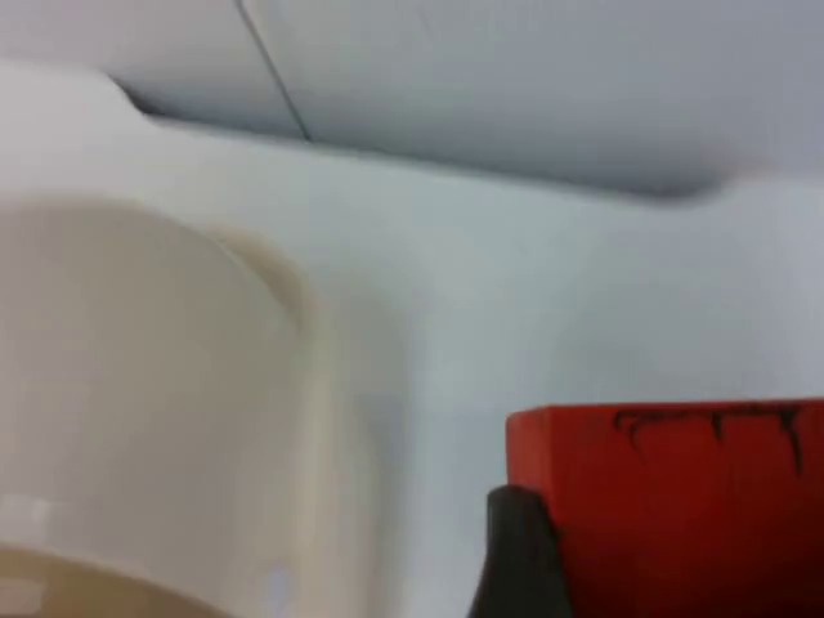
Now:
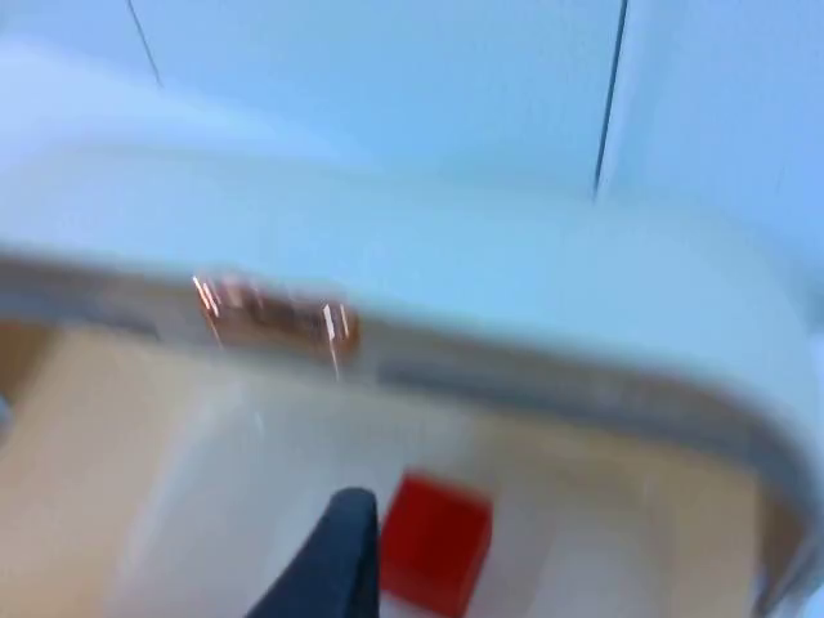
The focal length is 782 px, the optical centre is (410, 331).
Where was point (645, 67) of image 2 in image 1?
out of view
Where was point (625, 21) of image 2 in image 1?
out of view
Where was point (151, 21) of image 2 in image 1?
out of view
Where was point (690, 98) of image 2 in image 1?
out of view
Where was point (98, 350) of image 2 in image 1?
out of view
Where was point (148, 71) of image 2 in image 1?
out of view
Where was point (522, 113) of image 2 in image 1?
[193, 28]
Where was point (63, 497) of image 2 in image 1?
out of view
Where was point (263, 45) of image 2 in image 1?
out of view
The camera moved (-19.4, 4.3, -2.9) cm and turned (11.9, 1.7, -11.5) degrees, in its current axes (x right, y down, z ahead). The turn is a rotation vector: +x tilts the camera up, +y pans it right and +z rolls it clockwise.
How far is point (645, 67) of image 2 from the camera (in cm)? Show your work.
Same point in image 1: out of view, so can't triangulate
Depth by eye ≈ 47.0 cm
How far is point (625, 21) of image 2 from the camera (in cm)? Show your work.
Same point in image 1: out of view, so can't triangulate
Depth by eye ≈ 45.4 cm
